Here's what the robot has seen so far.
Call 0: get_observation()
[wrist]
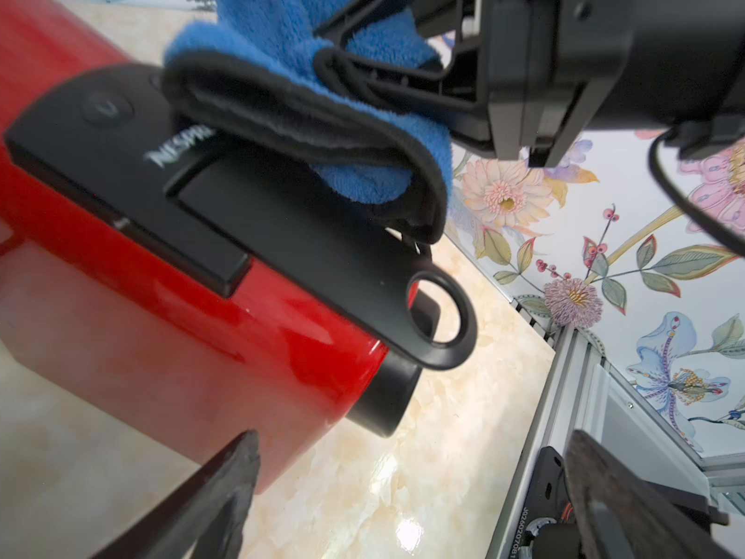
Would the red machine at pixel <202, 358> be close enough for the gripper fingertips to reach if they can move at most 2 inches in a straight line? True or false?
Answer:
False.
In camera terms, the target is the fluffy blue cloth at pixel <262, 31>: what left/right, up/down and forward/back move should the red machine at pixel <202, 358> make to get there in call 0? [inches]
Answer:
0.9 right; 4.1 up; 0.2 back
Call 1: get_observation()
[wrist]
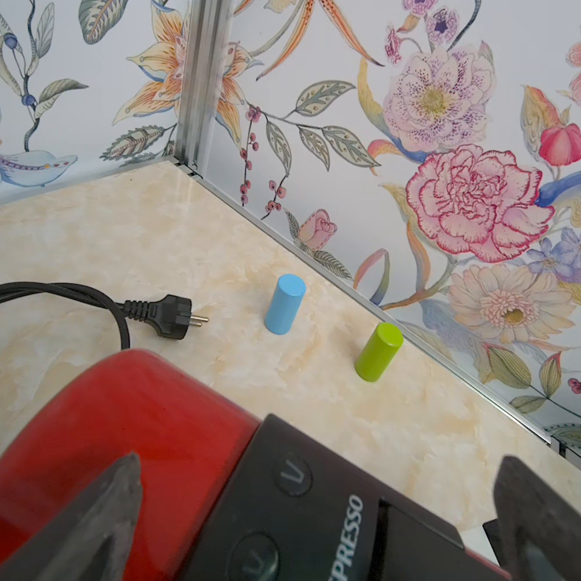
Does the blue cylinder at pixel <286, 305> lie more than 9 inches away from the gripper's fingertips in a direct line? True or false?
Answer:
True.
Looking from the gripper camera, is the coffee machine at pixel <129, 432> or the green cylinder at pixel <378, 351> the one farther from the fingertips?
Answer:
green cylinder
